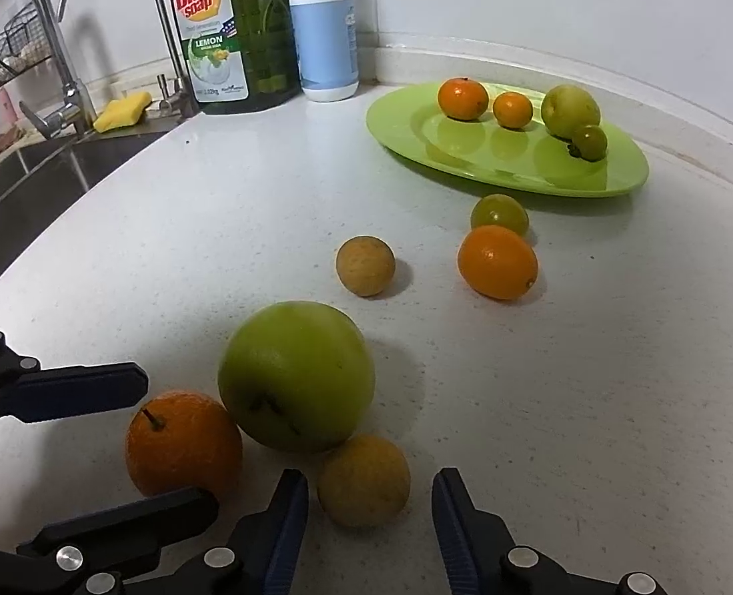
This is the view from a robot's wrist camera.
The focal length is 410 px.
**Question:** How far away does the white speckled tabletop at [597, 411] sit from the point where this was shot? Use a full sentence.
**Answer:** The picture puts the white speckled tabletop at [597, 411] at a depth of 5.5 in.

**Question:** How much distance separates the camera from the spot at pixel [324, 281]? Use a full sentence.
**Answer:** The picture puts the spot at pixel [324, 281] at a depth of 7.8 in.

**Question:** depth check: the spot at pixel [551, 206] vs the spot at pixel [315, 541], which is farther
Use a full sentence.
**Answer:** Of the pair the spot at pixel [551, 206] and the spot at pixel [315, 541], the one farther out is the spot at pixel [551, 206].

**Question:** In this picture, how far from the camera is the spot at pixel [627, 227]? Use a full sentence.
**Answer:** The camera is separated from the spot at pixel [627, 227] by 8.8 in.

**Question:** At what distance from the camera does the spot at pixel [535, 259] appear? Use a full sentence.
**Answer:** The picture puts the spot at pixel [535, 259] at a depth of 6.6 in.

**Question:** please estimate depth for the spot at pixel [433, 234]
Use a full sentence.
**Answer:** From the lens, the spot at pixel [433, 234] is about 8.6 in away.

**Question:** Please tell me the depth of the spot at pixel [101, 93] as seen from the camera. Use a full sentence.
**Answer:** By my estimate, the spot at pixel [101, 93] is 23.3 in from the camera.

